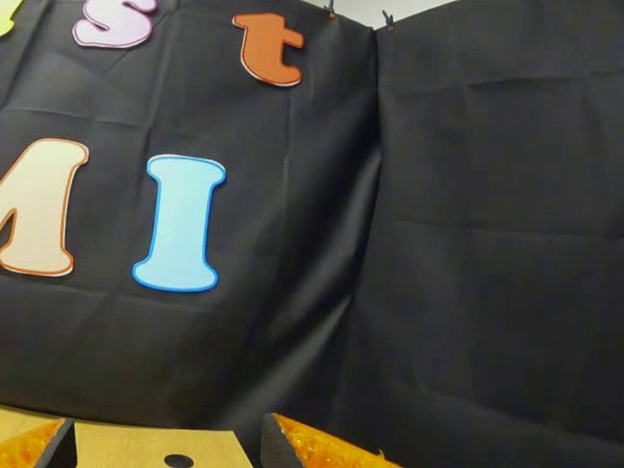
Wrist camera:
Q1. Say how far the spot at (212, 26) is from the black cloth wall located at (475, 235). Use a full sentence.
A1. distance from the spot at (212, 26) to the black cloth wall located at (475, 235) is roughly 81.4 centimeters

Q2. Say how far the spot at (368, 316) is from the spot at (240, 310). Use a full sentence.
A2. distance from the spot at (368, 316) to the spot at (240, 310) is roughly 32.7 centimeters

Q3. Say how far the spot at (233, 49) is from the spot at (21, 144). Use a full sentence.
A3. distance from the spot at (233, 49) to the spot at (21, 144) is roughly 56.1 centimeters

Q4. Say how far the spot at (389, 392) is from the spot at (455, 286). Use a full sentence.
A4. distance from the spot at (389, 392) to the spot at (455, 286) is roughly 29.7 centimeters

